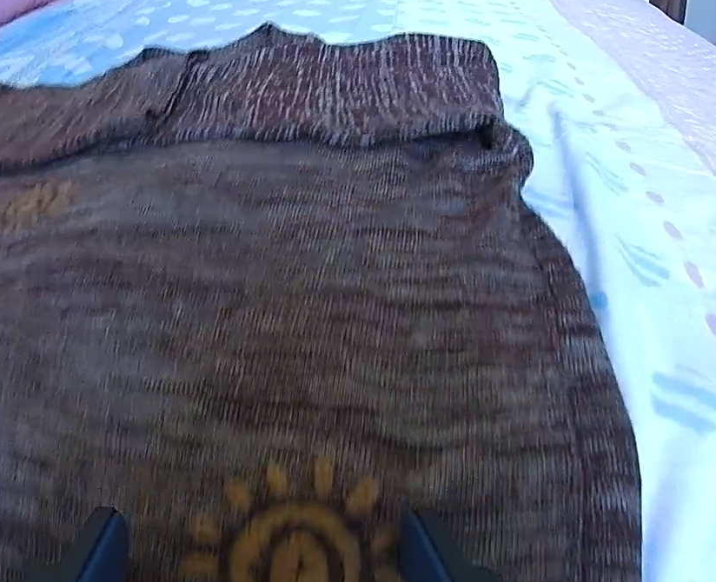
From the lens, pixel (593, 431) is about 13.7 cm away.
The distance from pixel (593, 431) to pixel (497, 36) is 45.3 cm.
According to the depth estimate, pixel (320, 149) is 26.1 cm from the camera.
